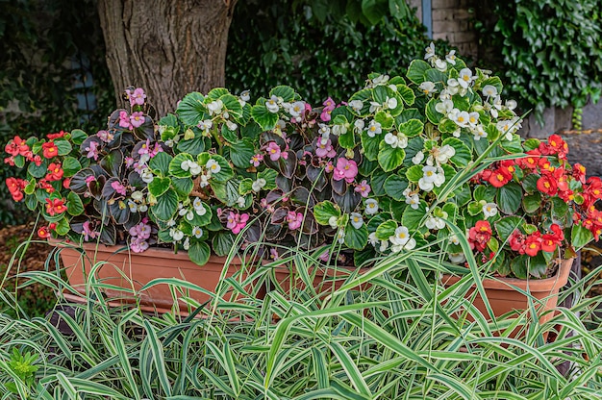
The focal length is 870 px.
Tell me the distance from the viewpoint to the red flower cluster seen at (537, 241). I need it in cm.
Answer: 122.6 cm.
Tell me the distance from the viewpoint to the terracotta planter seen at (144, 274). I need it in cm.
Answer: 140.8 cm.
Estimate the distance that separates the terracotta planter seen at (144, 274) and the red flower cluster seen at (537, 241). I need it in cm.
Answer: 61.5 cm.
